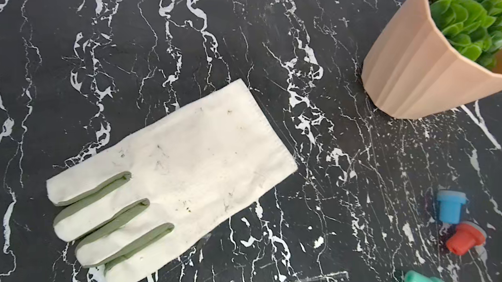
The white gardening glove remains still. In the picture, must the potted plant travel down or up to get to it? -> Down.
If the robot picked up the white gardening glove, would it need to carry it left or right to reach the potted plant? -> Right.
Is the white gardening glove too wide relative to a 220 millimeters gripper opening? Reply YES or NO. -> NO.
